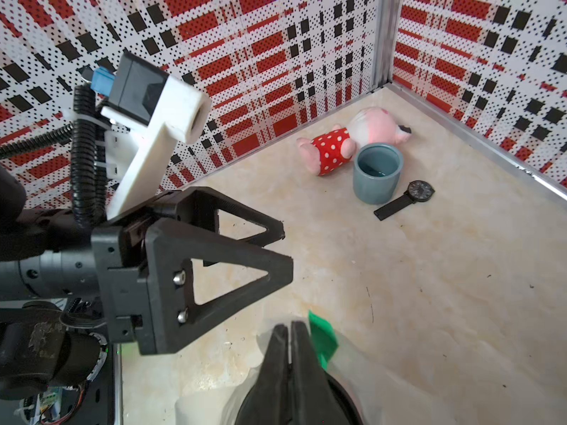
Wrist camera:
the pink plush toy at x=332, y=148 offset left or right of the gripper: 81 mm to the right
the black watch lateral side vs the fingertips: right
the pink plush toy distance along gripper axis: 376 mm
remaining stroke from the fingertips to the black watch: 330 mm
